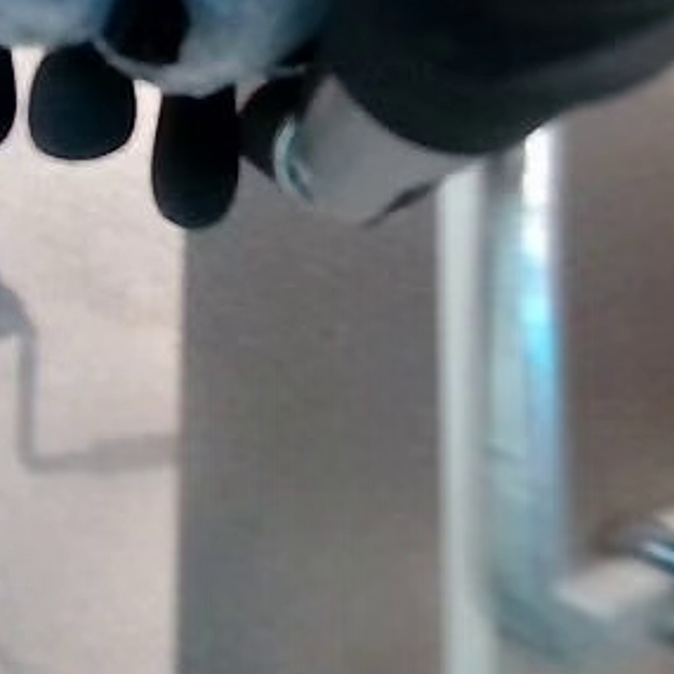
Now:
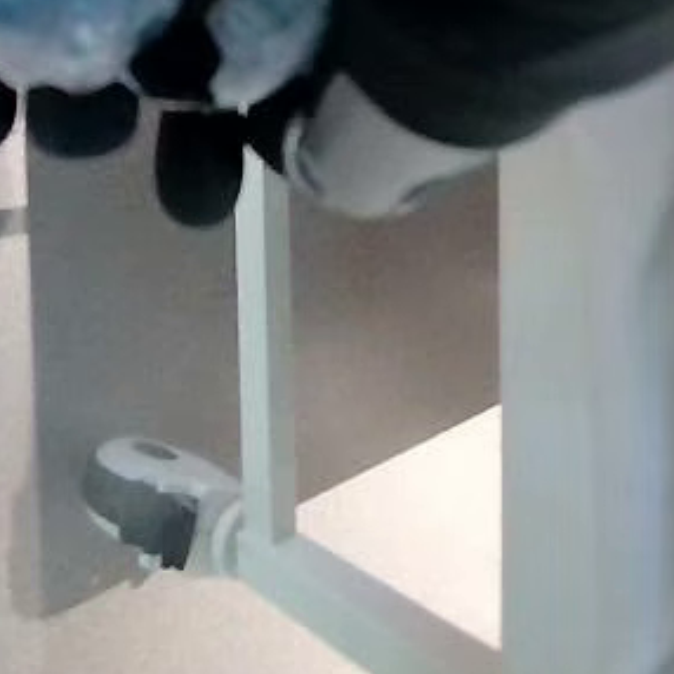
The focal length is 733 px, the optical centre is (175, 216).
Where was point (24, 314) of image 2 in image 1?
[170, 568]
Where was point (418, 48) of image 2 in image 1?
on the gripper
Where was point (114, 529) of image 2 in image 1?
out of view
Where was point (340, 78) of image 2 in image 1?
on the gripper
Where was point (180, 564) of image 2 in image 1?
out of view
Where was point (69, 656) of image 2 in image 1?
out of view
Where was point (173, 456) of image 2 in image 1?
out of view
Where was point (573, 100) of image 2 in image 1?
on the gripper
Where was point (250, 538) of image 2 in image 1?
out of view
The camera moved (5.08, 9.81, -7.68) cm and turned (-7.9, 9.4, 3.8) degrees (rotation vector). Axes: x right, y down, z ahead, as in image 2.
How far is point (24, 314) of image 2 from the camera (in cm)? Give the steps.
Same point in image 1: (170, 568)
Lens distortion: small
Without the rotation = (170, 568) rotated by (7.9, -9.4, -3.8) degrees = (71, 457)
Parallax in y = 457 - 314 = 143 px
Pixels from centre = 457 - 216 = 241 px
Depth = (focal length × move down - pixels from centre × move ahead) / parallax = (733 × 9.81 - 241 × (-7.68)) / 143 = (7190.73 - (-1850.88)) / 143 = 9041.61 / 143 = 63.2 cm
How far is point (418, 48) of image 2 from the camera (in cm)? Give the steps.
Same point in image 1: it moves with the camera, so can't triangulate
Estimated depth ≈ 7.5 cm
